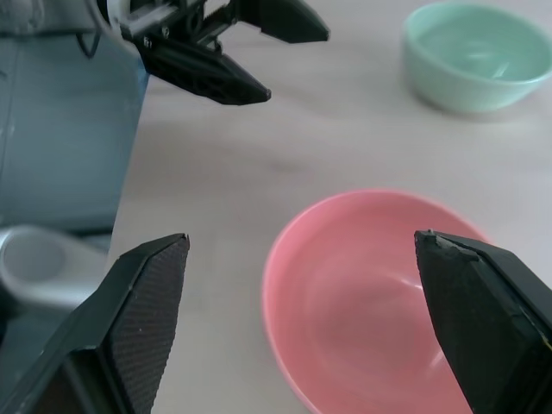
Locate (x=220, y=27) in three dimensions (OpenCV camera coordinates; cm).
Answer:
(-3.8, -13.0, 24.4)

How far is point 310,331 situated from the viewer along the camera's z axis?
19.9cm

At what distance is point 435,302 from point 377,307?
0.440 ft

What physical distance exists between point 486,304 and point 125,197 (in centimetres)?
24.7

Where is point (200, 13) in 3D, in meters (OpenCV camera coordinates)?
(-0.046, -0.123, 0.214)

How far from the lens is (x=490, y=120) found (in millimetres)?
320

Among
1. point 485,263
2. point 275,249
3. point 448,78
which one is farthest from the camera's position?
point 448,78

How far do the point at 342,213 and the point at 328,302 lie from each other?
0.06m

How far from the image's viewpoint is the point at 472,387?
72 millimetres

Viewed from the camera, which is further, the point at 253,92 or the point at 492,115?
the point at 492,115

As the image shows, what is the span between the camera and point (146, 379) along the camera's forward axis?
69mm

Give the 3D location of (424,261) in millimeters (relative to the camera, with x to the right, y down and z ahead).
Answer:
(42, 15, 95)

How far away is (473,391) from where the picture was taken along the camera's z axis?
0.07 metres

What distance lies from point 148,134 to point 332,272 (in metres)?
0.19

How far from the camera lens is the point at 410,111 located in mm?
321

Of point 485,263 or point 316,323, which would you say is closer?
point 485,263

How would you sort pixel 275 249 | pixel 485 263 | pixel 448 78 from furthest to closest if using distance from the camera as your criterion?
pixel 448 78 → pixel 275 249 → pixel 485 263

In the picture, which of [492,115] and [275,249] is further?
[492,115]

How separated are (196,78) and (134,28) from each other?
0.04 meters

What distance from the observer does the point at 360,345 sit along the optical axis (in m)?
0.20

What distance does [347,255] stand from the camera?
0.22m

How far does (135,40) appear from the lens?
7.63 inches
